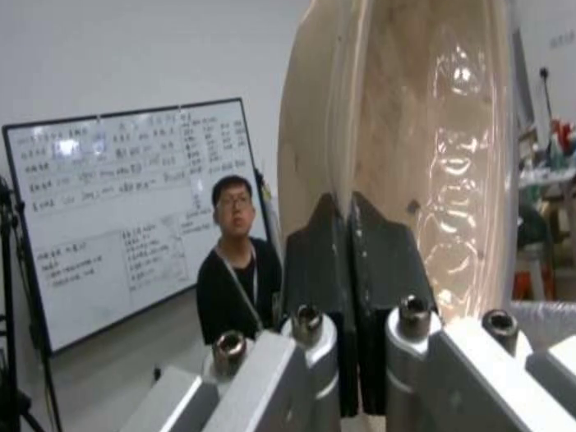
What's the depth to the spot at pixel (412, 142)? around 20.3 cm
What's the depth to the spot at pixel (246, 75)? around 312.8 cm
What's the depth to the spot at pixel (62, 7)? around 236.8 cm
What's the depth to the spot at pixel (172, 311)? around 271.3 cm
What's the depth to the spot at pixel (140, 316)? around 256.0 cm
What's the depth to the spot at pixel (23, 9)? around 224.7 cm
